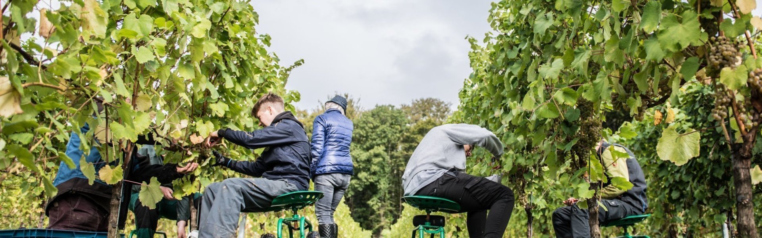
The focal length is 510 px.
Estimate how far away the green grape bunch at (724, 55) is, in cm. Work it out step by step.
Edge pixels: (719, 36), (719, 70)
Physical size ≈ 10.9 cm
Size in pixels = 70 - 36 = 34 px
Depth = focal length × physical size / size in pixels = 510 × 10.9 / 34 = 163.5 cm
